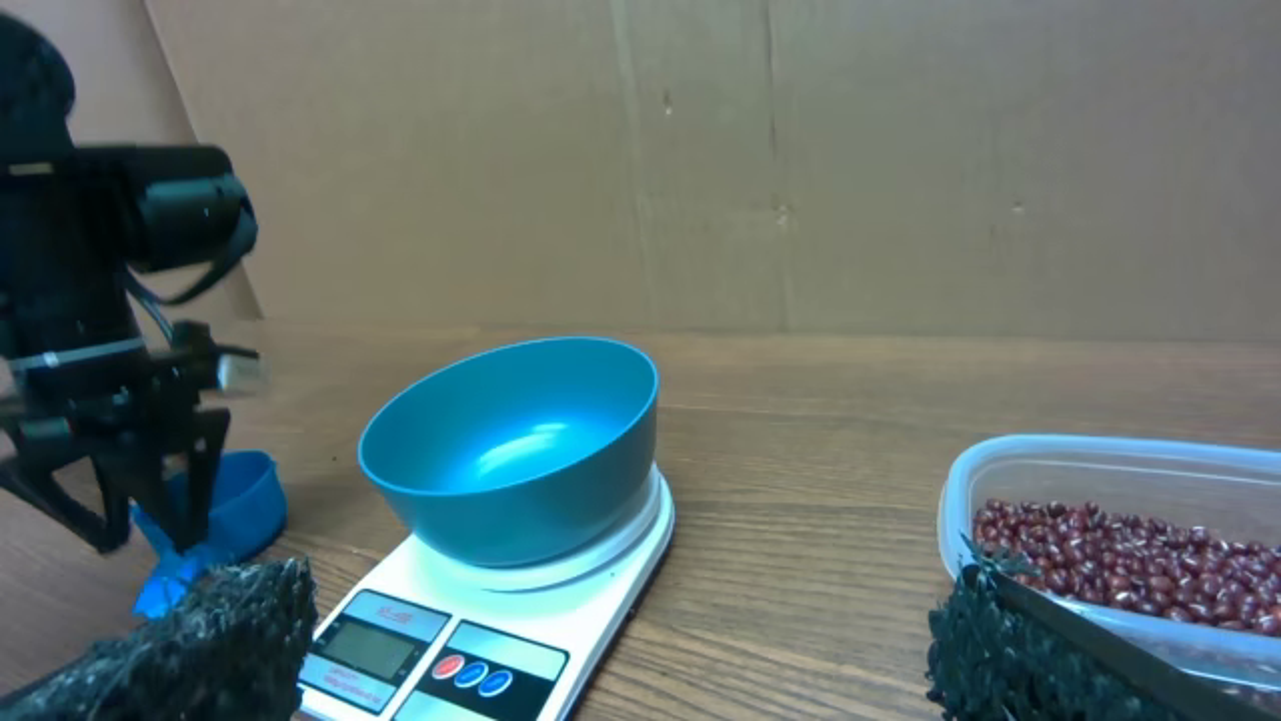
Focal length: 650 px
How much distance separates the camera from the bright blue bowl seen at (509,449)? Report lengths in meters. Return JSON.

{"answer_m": 0.433}

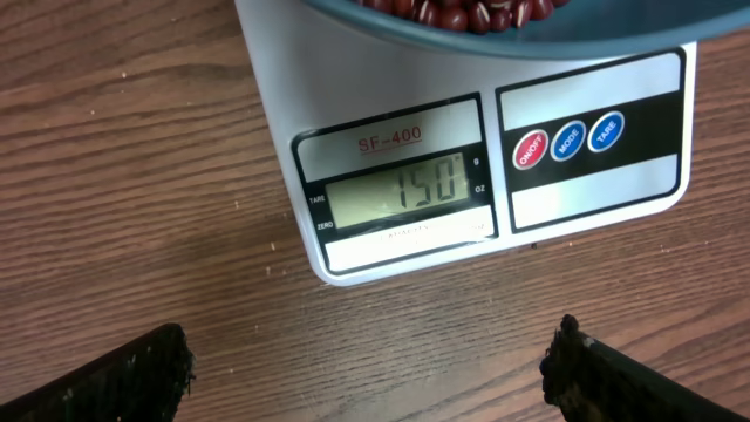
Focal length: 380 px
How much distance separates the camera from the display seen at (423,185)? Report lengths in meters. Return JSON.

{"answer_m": 0.142}

